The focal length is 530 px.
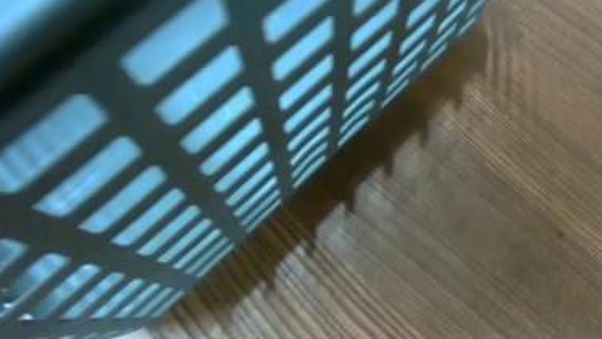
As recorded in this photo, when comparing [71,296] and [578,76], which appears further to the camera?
[578,76]

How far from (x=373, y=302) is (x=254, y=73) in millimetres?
207

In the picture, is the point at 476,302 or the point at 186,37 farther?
the point at 476,302

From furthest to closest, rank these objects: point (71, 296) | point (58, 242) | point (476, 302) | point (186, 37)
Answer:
point (476, 302)
point (71, 296)
point (58, 242)
point (186, 37)

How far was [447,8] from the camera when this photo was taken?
26.1 cm

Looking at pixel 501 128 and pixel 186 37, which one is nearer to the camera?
pixel 186 37

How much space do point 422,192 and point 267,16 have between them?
0.754 ft

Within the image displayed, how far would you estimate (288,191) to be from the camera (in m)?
0.302

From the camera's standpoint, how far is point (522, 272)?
1.055 ft

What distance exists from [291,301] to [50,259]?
0.640 feet

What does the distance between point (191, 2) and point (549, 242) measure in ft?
0.960

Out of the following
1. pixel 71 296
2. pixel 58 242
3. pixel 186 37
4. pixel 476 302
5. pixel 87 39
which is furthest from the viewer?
pixel 476 302

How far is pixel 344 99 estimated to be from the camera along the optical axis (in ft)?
0.808

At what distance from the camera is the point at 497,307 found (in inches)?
12.41

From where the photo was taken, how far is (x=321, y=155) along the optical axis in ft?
0.996

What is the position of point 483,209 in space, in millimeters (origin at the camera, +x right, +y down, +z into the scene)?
(123, 26, 340)

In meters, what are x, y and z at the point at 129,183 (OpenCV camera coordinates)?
(-0.047, 0.004, 0.157)

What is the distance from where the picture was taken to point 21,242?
139mm

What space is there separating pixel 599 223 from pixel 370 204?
0.157 m

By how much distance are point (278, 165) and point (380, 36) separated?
0.073 meters

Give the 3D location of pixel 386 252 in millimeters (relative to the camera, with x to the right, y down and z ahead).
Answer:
(56, 54, 336)

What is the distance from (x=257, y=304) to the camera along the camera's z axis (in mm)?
333

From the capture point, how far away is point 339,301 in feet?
1.075
